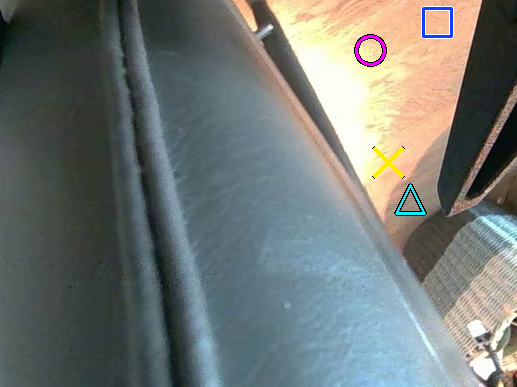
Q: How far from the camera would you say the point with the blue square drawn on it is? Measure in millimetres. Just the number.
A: 854
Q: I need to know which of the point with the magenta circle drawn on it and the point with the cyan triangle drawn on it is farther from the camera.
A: point with the cyan triangle drawn on it
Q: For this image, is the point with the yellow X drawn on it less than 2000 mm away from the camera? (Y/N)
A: Y
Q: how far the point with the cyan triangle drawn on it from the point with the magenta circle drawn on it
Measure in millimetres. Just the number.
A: 459
